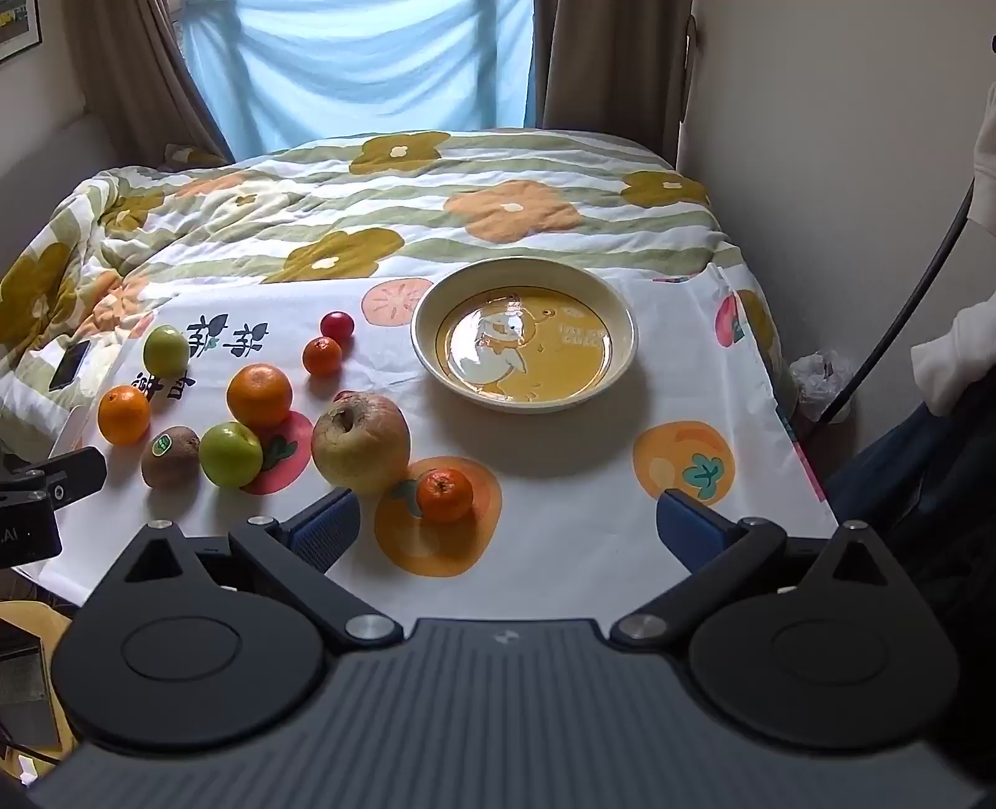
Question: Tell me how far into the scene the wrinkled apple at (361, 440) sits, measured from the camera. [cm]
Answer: About 29.0 cm from the camera.

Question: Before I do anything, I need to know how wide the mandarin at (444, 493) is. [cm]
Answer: Something like 4.0 cm.

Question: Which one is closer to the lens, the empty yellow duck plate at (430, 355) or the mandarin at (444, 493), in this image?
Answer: The mandarin is nearer the lens.

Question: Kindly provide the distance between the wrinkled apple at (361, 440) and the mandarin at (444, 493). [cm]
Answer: Around 6.4 cm, point to point.

